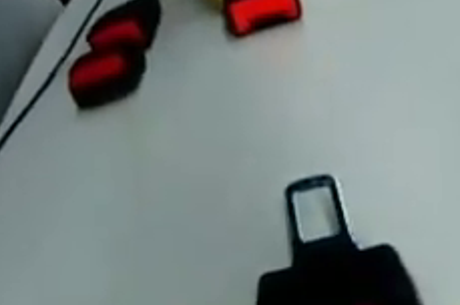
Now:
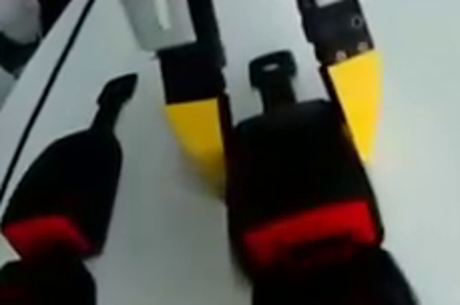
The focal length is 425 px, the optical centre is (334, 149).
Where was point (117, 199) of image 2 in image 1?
[158, 29]
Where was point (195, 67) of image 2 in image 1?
out of view
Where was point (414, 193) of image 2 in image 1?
out of view
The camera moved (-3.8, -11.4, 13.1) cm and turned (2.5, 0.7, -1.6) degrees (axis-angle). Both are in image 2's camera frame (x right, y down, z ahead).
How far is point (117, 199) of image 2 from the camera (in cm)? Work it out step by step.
Same point in image 1: (158, 29)
Lens distortion: too large to triangulate
Estimated depth ~ 19.1 cm
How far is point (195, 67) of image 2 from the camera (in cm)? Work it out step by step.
Same point in image 1: out of view, so can't triangulate
Estimated depth ~ 14.7 cm
